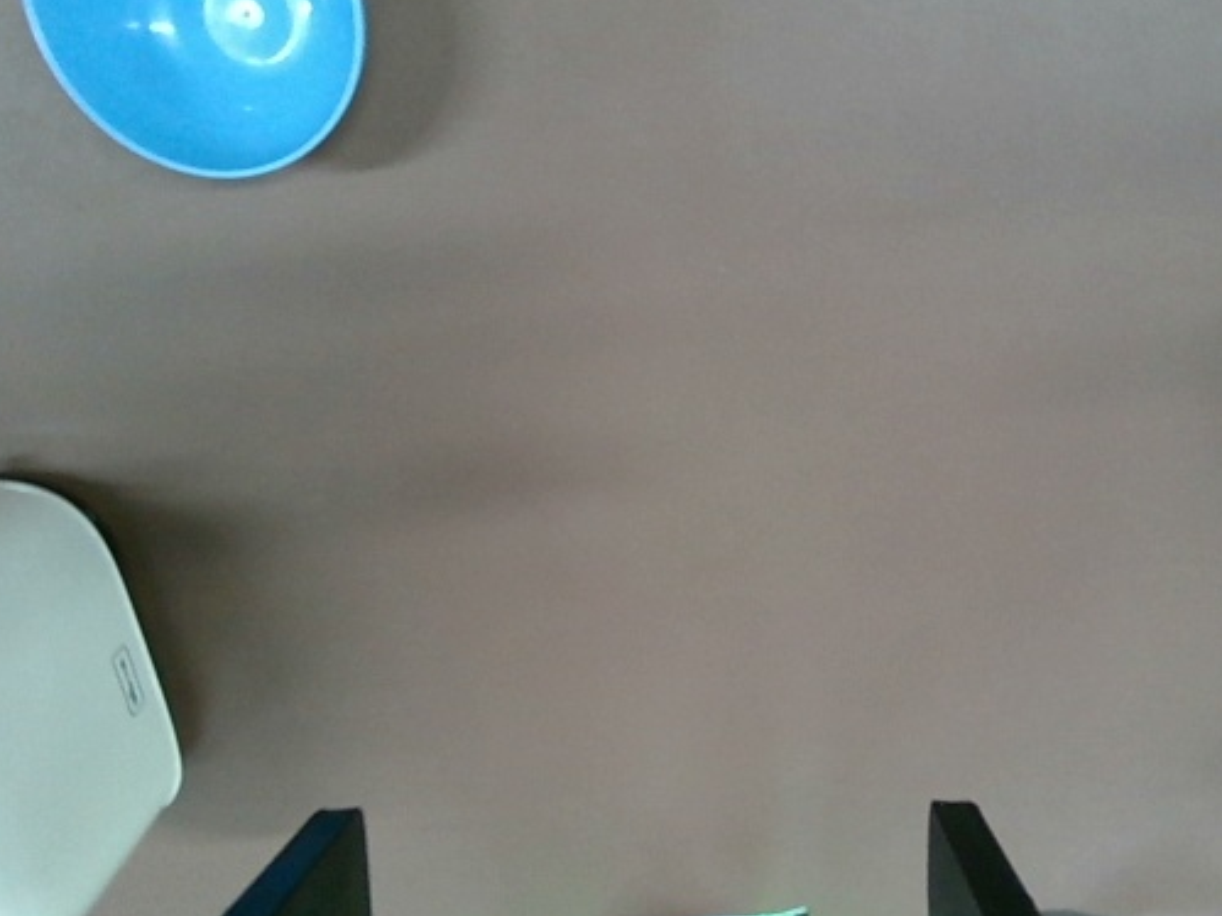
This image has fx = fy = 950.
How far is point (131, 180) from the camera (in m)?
0.46
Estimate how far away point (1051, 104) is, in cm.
47.1
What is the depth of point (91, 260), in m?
0.48
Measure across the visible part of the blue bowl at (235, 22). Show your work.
Physical size: about 13.2 cm
Edge pixels: (30, 22), (363, 22)
Size in the image = 363 - 30 = 333 px
